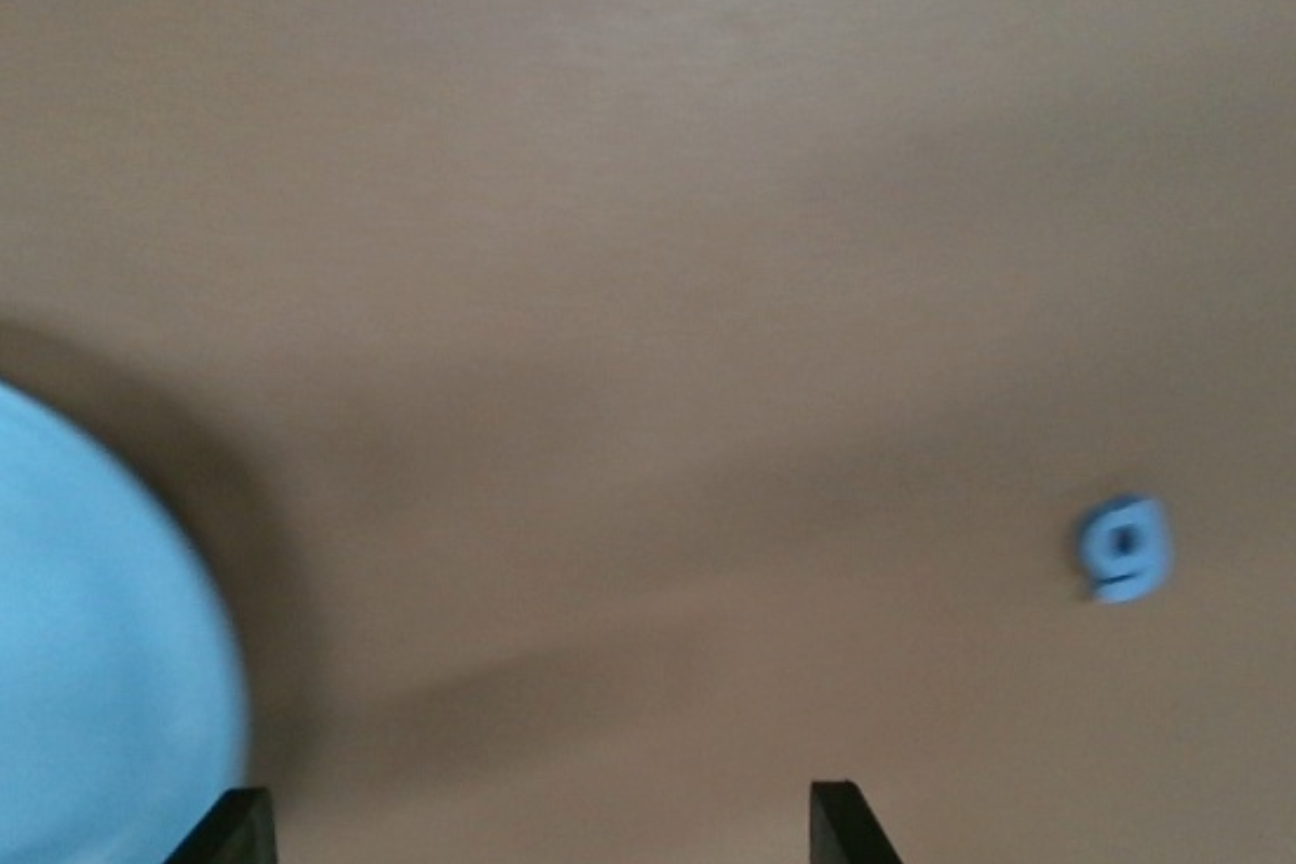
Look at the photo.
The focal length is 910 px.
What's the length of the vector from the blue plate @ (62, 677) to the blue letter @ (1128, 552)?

32.9cm.

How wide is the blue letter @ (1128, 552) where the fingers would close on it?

3.2cm.

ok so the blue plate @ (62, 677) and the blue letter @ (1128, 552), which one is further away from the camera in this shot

The blue letter.

